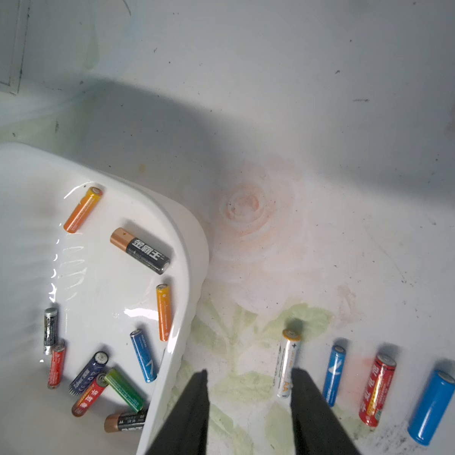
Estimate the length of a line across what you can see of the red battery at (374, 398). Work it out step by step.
Physical size ≈ 5.0 cm
Opposite edges: (366, 424), (387, 356)
Size in the image = sqrt((387 - 366)^2 + (424 - 356)^2) = 71 px
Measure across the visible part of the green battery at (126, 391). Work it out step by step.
Physical size ≈ 4.3 cm
Opposite edges: (108, 372), (141, 408)
Size in the image = sqrt((141 - 108)^2 + (408 - 372)^2) = 49 px
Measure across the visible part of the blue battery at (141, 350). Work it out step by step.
Physical size ≈ 4.6 cm
Opposite edges: (135, 330), (152, 381)
Size in the image = sqrt((152 - 135)^2 + (381 - 330)^2) = 54 px
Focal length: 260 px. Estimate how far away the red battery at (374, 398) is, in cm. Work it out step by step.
Distance = focal length * physical size / size in the image = 260 * 5.0 / 71 = 18.3 cm
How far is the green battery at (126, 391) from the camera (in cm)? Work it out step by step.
Distance = focal length * physical size / size in the image = 260 * 4.3 / 49 = 22.8 cm
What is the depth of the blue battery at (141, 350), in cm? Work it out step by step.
Distance = focal length * physical size / size in the image = 260 * 4.6 / 54 = 22.1 cm
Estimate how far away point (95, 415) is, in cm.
24.5
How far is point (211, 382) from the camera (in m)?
0.225
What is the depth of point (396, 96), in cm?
16.4
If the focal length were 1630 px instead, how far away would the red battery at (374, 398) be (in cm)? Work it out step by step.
Distance = focal length * physical size / size in the image = 1630 * 5.0 / 71 = 114.8 cm
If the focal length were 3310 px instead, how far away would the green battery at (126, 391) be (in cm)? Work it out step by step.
Distance = focal length * physical size / size in the image = 3310 * 4.3 / 49 = 290.5 cm
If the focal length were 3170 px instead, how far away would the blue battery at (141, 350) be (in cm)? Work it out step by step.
Distance = focal length * physical size / size in the image = 3170 * 4.6 / 54 = 270.0 cm
